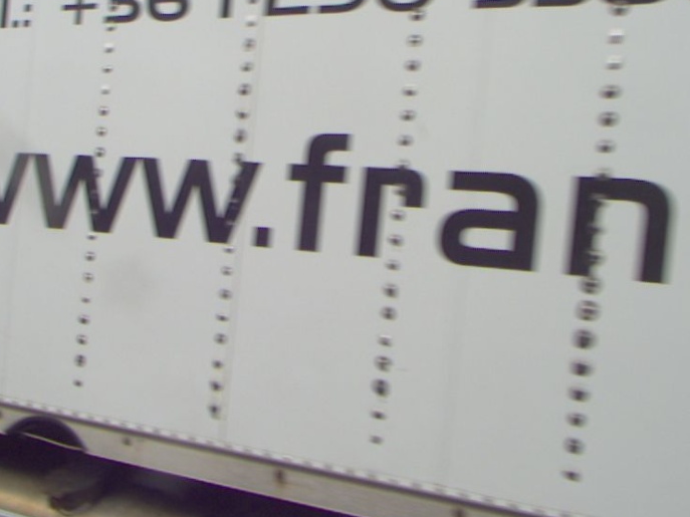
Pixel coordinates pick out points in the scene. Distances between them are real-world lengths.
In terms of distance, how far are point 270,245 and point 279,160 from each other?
0.18 meters

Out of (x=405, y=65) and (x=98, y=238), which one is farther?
(x=98, y=238)

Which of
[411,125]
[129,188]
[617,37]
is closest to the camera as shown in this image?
[617,37]

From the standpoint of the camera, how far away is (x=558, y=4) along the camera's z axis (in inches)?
77.9

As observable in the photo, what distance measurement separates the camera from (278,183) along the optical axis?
7.30 feet

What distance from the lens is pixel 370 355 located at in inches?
83.2

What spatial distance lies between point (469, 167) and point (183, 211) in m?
0.65

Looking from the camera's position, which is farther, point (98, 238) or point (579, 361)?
point (98, 238)

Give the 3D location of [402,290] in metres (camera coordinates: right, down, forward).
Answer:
(0.11, 0.07, 2.07)

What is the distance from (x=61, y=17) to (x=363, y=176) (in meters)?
0.95

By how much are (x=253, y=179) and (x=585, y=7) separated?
759 millimetres

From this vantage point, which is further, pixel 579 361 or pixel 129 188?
pixel 129 188

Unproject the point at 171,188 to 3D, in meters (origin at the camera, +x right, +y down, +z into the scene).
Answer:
(-0.41, -0.16, 2.33)

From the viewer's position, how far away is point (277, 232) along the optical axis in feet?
7.30

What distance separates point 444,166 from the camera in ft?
6.87

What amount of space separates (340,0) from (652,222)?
2.58 feet

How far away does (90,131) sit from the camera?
2451 millimetres

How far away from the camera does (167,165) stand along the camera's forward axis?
91.6 inches

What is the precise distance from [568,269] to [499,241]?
146mm

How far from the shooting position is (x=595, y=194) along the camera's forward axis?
6.35 ft

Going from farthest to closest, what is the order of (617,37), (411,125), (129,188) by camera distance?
(129,188), (411,125), (617,37)

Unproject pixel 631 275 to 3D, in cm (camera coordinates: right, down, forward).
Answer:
(54, 3, 195)

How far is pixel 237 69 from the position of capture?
7.46 ft
